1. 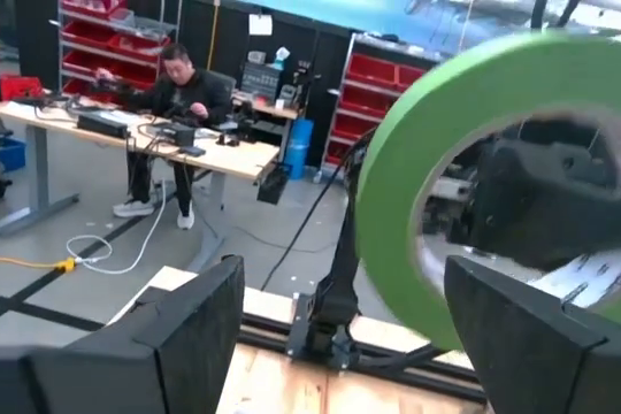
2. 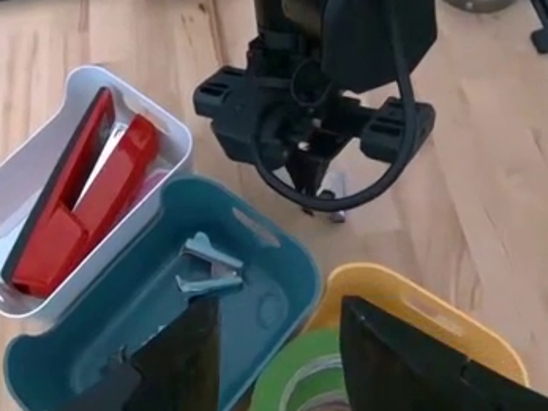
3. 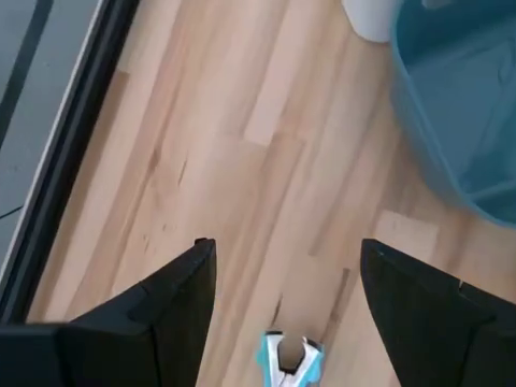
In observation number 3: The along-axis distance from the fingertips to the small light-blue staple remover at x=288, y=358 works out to 108 mm.
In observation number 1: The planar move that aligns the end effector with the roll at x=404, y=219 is 21 mm right and 9 mm up.
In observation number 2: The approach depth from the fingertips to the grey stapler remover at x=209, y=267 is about 301 mm.
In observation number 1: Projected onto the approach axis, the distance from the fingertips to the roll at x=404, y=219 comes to 23 mm.
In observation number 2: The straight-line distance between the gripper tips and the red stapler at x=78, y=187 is 328 mm.
